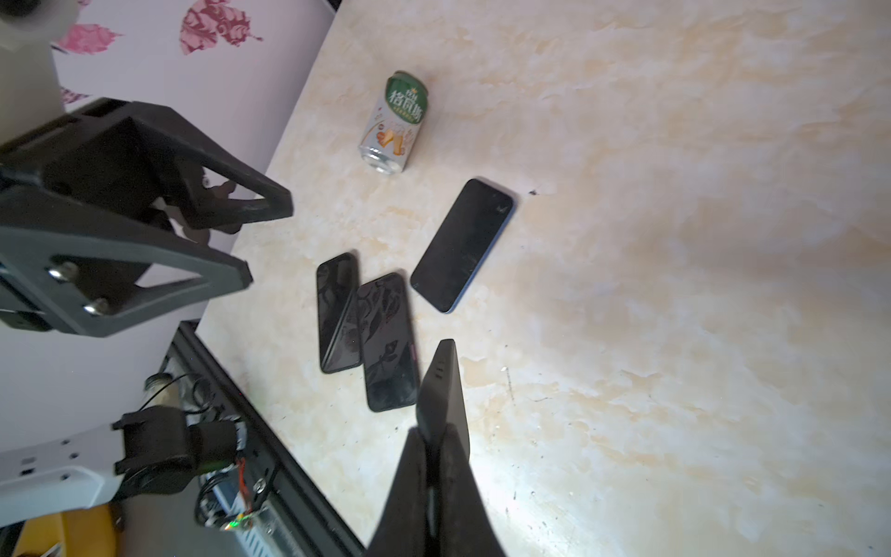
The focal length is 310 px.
the can physical width (centimetres) = 6.4
the can range from camera (centimetres) = 40.1
